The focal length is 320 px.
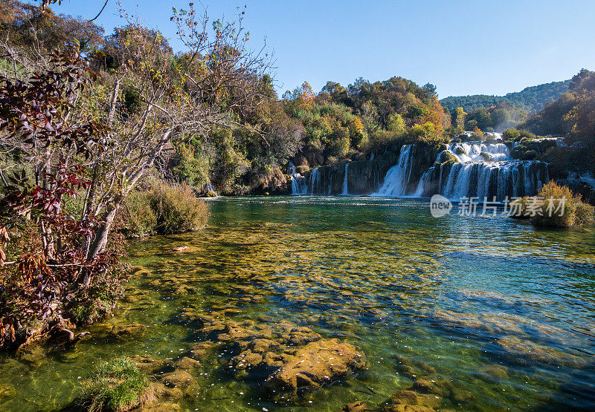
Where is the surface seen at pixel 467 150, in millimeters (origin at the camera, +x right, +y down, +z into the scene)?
(20692, -6792, 38906)

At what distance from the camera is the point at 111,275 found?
5.35 meters

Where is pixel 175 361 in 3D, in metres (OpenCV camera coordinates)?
(-1.54, 1.95, 4.01)

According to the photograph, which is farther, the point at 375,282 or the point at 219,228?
the point at 219,228

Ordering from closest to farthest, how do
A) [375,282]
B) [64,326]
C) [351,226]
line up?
[64,326]
[375,282]
[351,226]

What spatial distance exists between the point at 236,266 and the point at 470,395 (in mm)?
6217

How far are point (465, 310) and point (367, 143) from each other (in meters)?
53.0

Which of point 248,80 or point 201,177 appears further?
point 201,177

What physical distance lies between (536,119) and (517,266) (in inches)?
2927

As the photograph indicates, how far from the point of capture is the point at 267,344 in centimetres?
442

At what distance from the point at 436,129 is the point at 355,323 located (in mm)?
68010

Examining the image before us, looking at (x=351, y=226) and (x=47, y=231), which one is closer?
(x=47, y=231)

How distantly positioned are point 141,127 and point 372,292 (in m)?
5.33

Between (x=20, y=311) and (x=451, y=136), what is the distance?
63.5m

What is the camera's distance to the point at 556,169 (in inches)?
1087

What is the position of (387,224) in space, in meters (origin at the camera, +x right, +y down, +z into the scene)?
(4.64, 0.96, 16.55)

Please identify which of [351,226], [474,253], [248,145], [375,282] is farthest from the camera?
[248,145]

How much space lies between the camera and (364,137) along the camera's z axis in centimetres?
6397

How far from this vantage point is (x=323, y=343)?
443 centimetres

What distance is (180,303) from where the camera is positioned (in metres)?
6.00

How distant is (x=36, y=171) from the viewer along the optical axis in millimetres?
3660

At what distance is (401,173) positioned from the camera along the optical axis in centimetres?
4388

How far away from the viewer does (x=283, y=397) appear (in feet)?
11.0
